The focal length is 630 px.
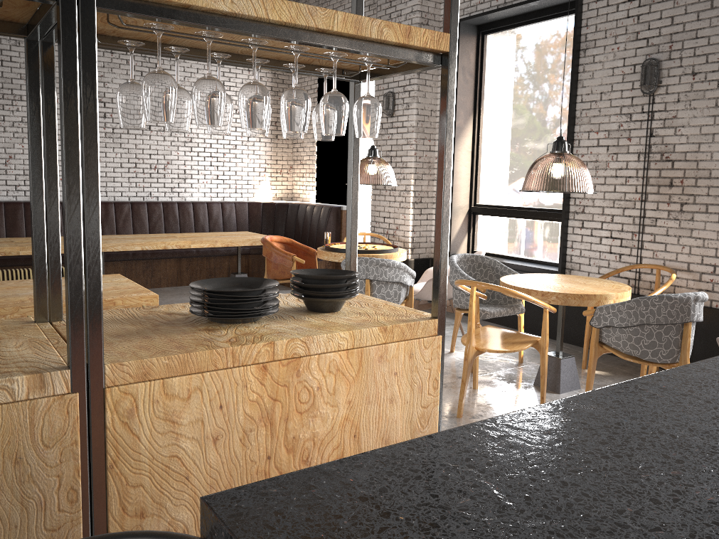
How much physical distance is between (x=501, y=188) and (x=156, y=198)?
5.10m

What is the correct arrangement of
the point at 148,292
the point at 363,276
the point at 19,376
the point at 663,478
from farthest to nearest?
the point at 363,276, the point at 148,292, the point at 19,376, the point at 663,478

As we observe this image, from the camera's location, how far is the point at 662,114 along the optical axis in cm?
525

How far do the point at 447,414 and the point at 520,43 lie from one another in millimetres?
4444

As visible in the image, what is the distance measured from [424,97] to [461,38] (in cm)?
76

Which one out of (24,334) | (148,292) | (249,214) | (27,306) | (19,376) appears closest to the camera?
(19,376)

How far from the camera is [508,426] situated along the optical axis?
119 centimetres

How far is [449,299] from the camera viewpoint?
6.33 metres

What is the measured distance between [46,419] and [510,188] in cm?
615

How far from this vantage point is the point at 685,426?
1211 millimetres

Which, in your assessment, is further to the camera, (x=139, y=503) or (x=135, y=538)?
(x=139, y=503)

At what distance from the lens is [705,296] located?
384 cm

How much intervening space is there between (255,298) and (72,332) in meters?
0.62

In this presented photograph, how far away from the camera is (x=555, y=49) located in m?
6.43

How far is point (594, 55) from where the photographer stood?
18.8 feet

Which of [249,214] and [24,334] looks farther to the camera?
[249,214]

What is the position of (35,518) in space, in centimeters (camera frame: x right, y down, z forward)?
(-80, 62, 158)

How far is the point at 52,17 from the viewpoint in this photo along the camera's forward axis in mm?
1643

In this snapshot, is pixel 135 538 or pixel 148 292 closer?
pixel 135 538

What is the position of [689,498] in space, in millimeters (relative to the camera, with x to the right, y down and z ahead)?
(483, 336, 931)

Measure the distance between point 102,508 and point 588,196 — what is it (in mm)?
5231

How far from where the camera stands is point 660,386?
1445 millimetres

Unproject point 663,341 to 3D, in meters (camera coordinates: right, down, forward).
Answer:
(1.85, 0.44, 3.84)
